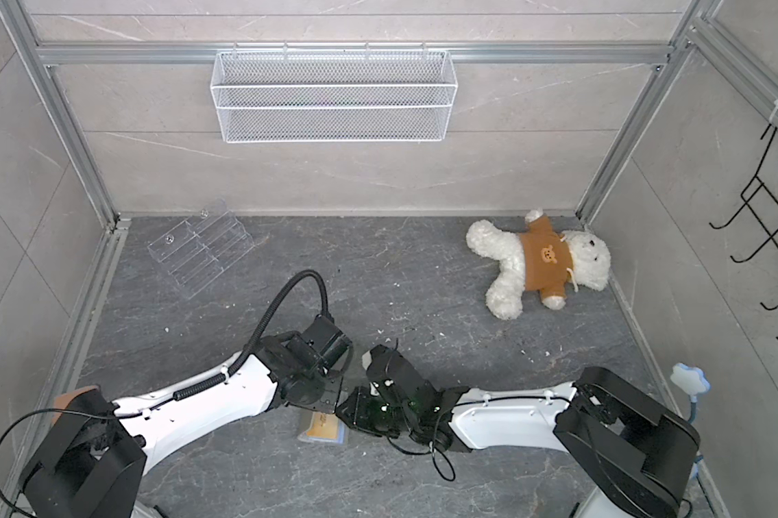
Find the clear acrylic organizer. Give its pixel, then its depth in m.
(195, 253), 1.102 m
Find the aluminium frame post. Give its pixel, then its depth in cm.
(29, 42), 90.1 cm
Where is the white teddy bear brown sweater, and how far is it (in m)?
(542, 260), 1.043 m
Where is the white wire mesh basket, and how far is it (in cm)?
(251, 105), 89.8 cm
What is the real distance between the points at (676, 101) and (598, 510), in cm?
81.7
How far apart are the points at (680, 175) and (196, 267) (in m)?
0.997
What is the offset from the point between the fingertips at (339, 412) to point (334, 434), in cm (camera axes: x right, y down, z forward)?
-1.0, 3.2, -2.1
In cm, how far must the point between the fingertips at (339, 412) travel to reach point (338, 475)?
10.3
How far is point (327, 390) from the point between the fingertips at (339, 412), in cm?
14.8
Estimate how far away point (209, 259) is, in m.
1.105
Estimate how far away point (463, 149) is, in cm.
111.8
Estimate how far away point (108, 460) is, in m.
0.426
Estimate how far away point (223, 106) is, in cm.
89.8
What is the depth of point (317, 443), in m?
0.876
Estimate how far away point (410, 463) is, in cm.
85.9
